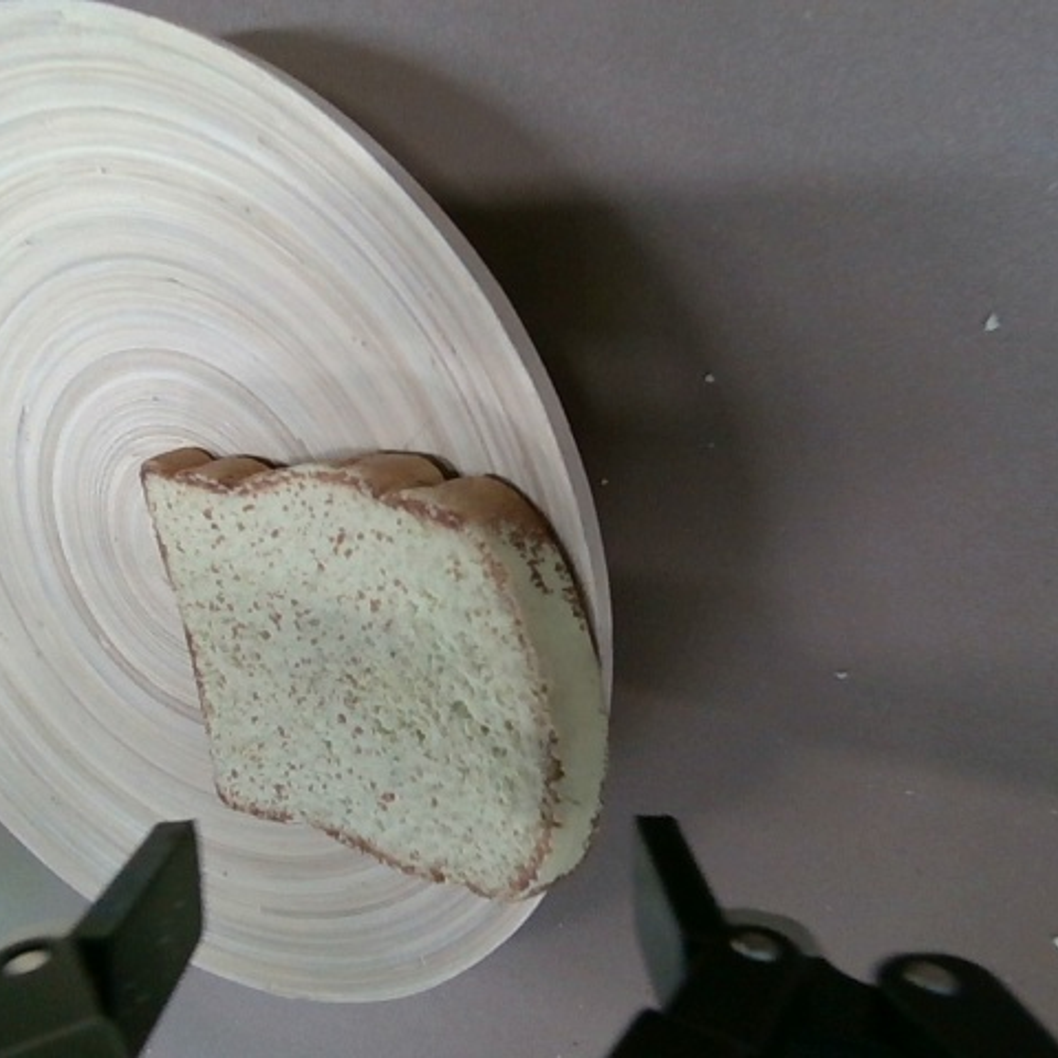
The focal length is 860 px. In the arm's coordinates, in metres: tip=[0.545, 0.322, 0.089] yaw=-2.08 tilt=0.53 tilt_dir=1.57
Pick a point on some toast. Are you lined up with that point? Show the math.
Toast: at (389, 671)
Spot straight below the gripper: (494, 745)
Offset right in the picture ≈ -0.032 m
Offset up in the picture ≈ 0.008 m
Picture right, in the arm's axes = (cos(yaw), sin(yaw)) = (cos(-2.08), sin(-2.08)) = (-0.487, -0.873)
Picture up, in the arm's axes = (-sin(yaw), cos(yaw)) = (0.873, -0.487)
Move = offset right · picture right + offset up · picture up = -0.032 · (-0.487, -0.873) + 0.008 · (0.873, -0.487) = (0.023, 0.024) m
New position = tip + move = (0.545, 0.322) + (0.023, 0.024) = (0.568, 0.346) m
Length of the move = √(0.023² + 0.024²) = 0.033 m
Lined up (within 0.02 m)? 0.033 ≥ 0.02, so no
